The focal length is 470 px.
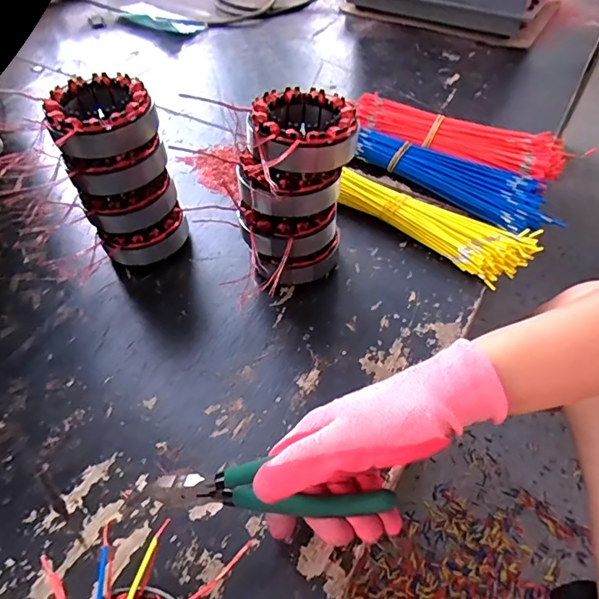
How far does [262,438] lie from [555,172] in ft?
1.46

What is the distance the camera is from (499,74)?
719 millimetres

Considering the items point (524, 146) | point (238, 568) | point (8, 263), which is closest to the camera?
point (238, 568)

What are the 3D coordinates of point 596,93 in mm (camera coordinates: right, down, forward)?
(802, -556, 1279)

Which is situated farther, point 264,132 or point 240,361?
point 240,361

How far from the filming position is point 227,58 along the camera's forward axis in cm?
76.3

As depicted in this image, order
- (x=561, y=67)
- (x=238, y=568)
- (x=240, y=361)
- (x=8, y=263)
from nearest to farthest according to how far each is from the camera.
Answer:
(x=238, y=568) < (x=240, y=361) < (x=8, y=263) < (x=561, y=67)

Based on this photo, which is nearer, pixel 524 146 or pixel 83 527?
pixel 83 527

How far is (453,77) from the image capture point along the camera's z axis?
71.2cm

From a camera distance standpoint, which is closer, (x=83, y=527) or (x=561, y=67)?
(x=83, y=527)

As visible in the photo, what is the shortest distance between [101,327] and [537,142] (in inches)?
20.06

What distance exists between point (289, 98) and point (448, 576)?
2.562 feet

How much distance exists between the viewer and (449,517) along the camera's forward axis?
2.765 feet

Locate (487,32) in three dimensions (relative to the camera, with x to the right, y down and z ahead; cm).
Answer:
(30.9, -43.9, 77.8)

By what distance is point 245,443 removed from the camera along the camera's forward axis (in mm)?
355

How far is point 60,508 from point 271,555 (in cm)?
15.2

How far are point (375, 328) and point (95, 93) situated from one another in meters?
0.32

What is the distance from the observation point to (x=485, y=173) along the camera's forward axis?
53.3 cm

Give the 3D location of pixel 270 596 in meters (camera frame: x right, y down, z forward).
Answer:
(-0.018, 0.183, 0.291)

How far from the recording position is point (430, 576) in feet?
2.57

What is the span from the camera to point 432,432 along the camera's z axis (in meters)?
0.25

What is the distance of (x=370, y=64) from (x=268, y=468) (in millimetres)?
694

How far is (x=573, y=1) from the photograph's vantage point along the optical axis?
875 millimetres
